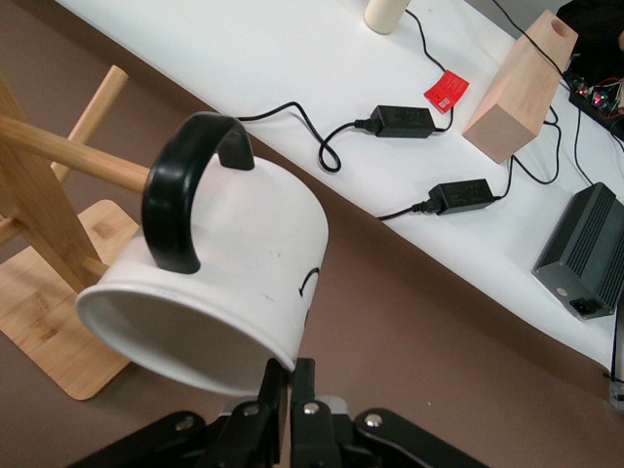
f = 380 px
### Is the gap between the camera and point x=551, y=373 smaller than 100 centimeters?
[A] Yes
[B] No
A

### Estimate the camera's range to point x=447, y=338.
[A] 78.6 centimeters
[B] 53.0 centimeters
B

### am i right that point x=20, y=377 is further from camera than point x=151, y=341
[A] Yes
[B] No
A

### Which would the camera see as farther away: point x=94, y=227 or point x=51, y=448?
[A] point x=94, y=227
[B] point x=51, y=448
A

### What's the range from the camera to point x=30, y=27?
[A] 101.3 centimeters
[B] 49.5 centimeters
B

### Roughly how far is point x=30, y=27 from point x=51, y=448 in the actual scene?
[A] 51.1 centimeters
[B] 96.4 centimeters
A

